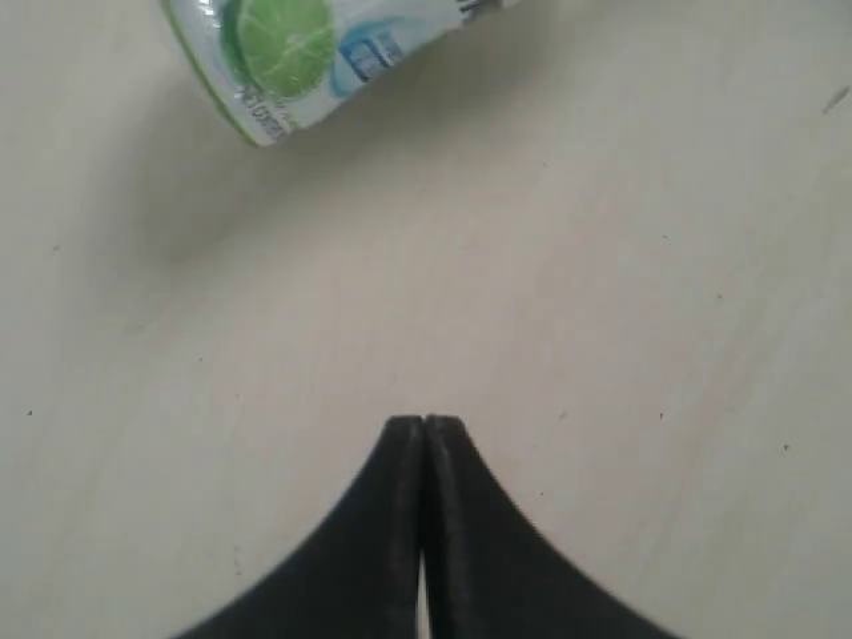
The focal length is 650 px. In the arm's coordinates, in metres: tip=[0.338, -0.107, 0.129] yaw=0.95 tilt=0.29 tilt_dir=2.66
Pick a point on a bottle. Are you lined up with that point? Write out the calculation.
Bottle: pixel (276, 63)
Going straight down, the gripper lands at: (443, 340)
Gap right in the image ≈ -0.054 m
Gap up in the image ≈ 0.098 m
Image right, in the arm's axes = (cos(yaw), sin(yaw)) = (cos(0.95), sin(0.95)) = (0.582, 0.813)
Image up, in the arm's axes = (-sin(yaw), cos(yaw)) = (-0.813, 0.582)
Move = gap right * image right + gap up * image up = -0.054 * (0.582, 0.813) + 0.098 * (-0.813, 0.582) = (-0.111, 0.013) m
Target = tip + move = (0.338, -0.107) + (-0.111, 0.013) = (0.227, -0.094) m
Length of the move = sqrt((-0.111)^2 + 0.013^2) = 0.112 m
Lined up (within 0.02 m)? 0.112 >= 0.02, so no
